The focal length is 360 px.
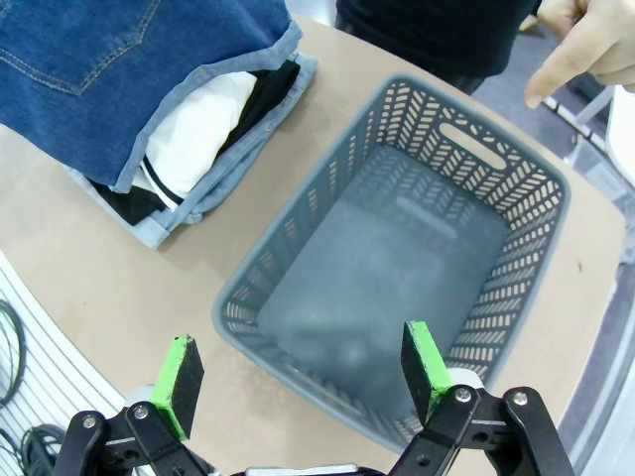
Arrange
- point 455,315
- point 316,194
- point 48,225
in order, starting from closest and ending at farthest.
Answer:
point 316,194
point 455,315
point 48,225

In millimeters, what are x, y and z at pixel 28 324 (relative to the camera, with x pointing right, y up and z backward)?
(-402, -109, -378)

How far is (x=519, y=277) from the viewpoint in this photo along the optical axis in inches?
12.26

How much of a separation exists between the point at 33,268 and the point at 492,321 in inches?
23.01

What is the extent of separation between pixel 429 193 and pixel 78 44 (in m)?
0.400

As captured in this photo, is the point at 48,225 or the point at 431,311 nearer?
the point at 431,311

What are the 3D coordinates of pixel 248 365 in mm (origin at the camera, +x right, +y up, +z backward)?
(-75, -130, -376)

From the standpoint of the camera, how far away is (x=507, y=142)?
0.317 metres

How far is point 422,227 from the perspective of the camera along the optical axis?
41.3 cm

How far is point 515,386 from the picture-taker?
1.206ft

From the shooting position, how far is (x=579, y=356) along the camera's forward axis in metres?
0.373

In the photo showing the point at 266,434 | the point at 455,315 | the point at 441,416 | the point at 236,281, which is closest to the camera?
the point at 441,416

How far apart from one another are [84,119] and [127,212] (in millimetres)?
153

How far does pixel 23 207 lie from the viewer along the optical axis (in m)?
0.426

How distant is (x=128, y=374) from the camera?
0.371m

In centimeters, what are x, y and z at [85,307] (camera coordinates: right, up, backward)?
(-29.5, -7.8, -39.0)

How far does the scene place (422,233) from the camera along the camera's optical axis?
411 mm

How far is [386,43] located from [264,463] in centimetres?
70.7

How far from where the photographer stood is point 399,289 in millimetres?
394

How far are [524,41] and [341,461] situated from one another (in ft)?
7.779

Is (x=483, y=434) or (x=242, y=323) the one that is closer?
(x=483, y=434)

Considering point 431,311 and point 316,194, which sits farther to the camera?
point 431,311

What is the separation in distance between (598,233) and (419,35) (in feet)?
1.475
